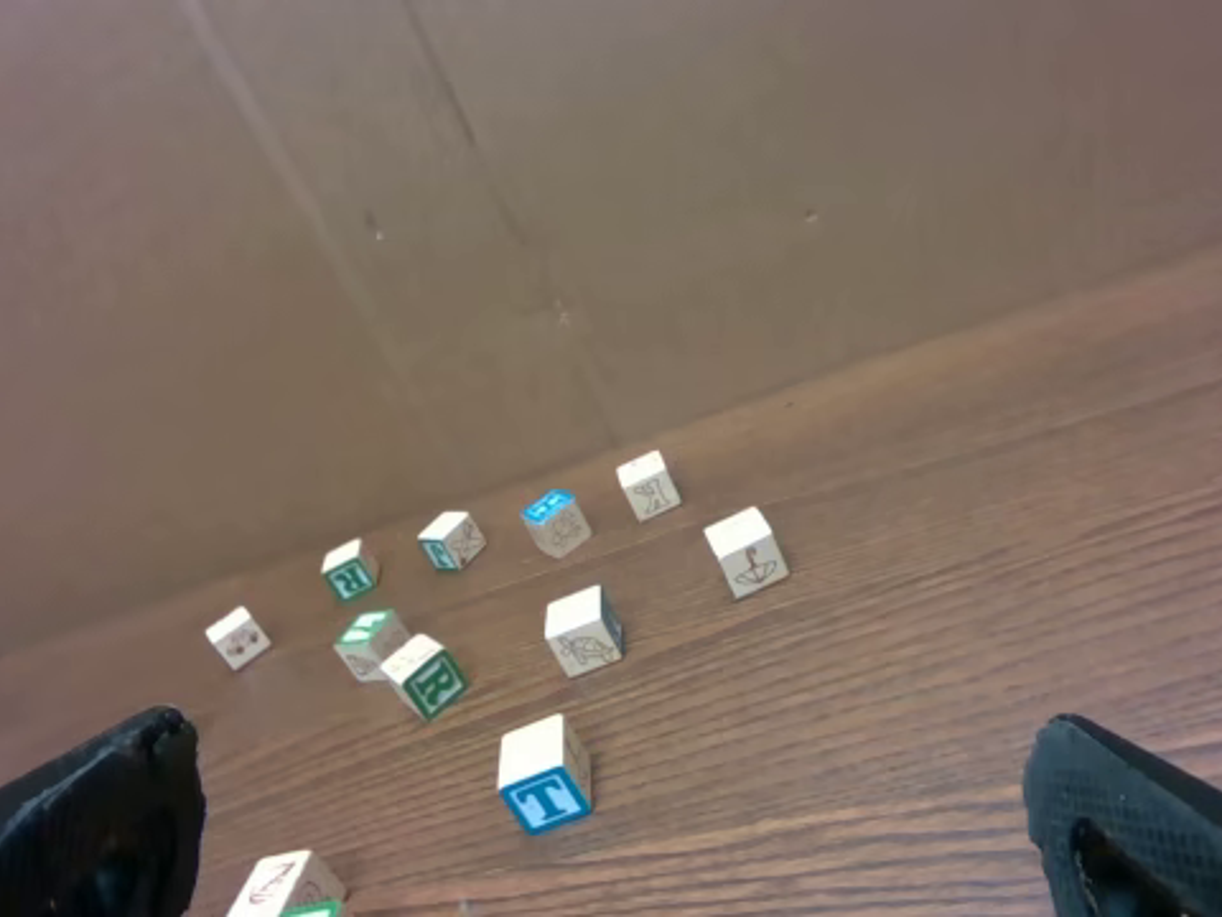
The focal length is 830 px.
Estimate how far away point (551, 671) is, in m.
0.436
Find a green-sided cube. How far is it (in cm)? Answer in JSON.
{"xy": [350, 571], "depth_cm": 60.5}
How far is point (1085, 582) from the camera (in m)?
0.335
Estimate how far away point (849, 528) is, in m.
0.435
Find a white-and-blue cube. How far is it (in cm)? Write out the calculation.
Position in the image: (558, 531)
Edge pixels: (541, 497), (571, 550)
Span in the image = √((571 - 541)² + (550 - 497)²) = 61 px
Actual span ≈ 4.0 cm
Distance = focal length · actual span / span in the image = 830 · 4.0 / 61 = 54.4 cm
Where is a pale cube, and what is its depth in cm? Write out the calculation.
Position in the image: (581, 625)
Edge pixels: (569, 598), (598, 669)
Span in the image = √((598 - 569)² + (669 - 598)²) = 77 px
Actual span ≈ 3.8 cm
Distance = focal length · actual span / span in the image = 830 · 3.8 / 77 = 41.0 cm
